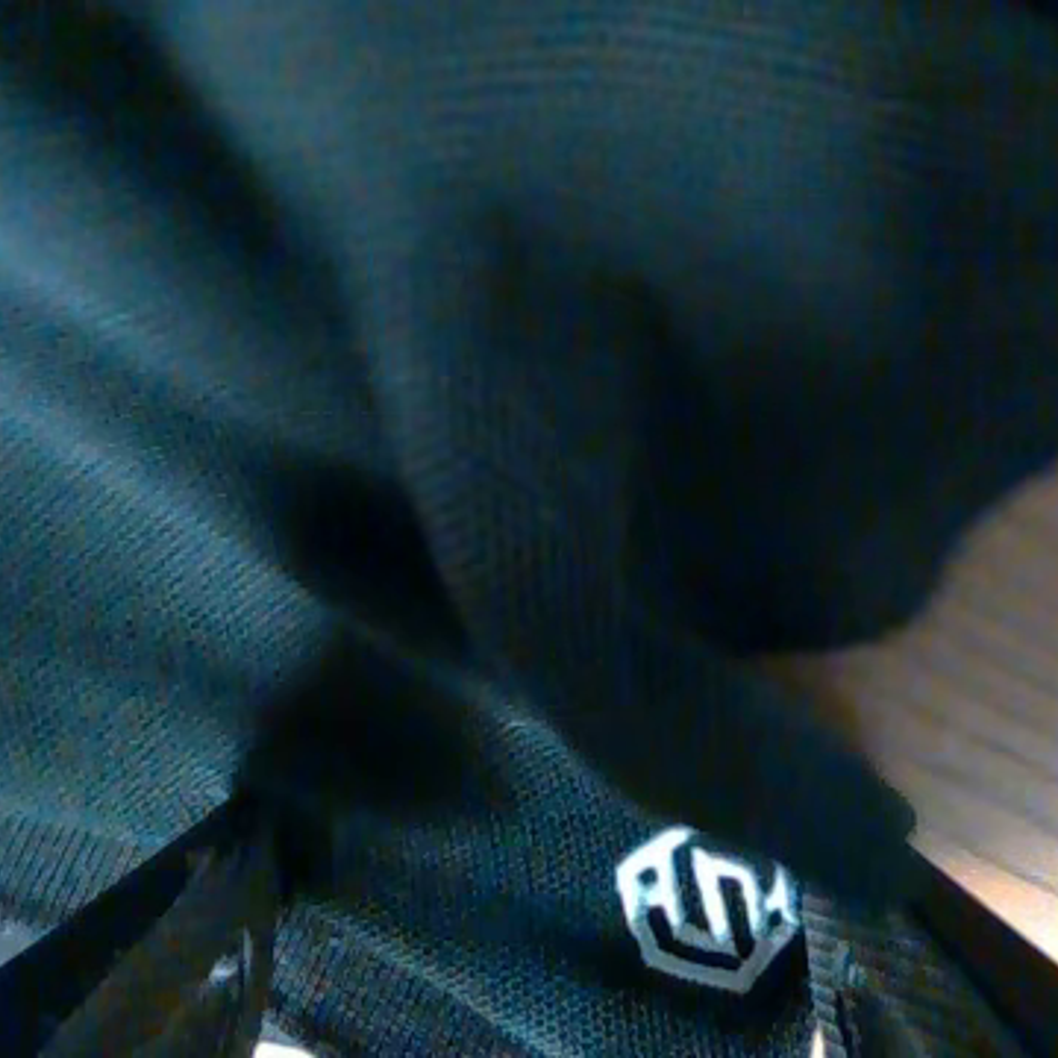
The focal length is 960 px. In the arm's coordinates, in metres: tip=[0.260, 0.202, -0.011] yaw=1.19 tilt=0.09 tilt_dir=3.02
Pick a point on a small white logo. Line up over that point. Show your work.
Small white logo: at (695, 903)
Going straight down, the gripper lands at: (544, 875)
Offset right in the picture ≈ 0.016 m
Offset up in the picture ≈ -0.001 m
Picture right, in the arm's axes = (cos(yaw), sin(yaw)) = (cos(1.19), sin(1.19)) = (0.372, 0.928)
Picture up, in the arm's axes = (-sin(yaw), cos(yaw)) = (-0.928, 0.372)
Move = offset right × picture right + offset up × picture up = 0.016 × (0.372, 0.928) + (-0.001) × (-0.928, 0.372) = (0.007, 0.014) m
Goal = tip + move = (0.260, 0.202) + (0.007, 0.014) = (0.267, 0.216) m
Length of the move = √(0.007² + 0.014²) = 0.016 m
Lined up before moving (within 0.02 m)? 0.016 < 0.02, so yes
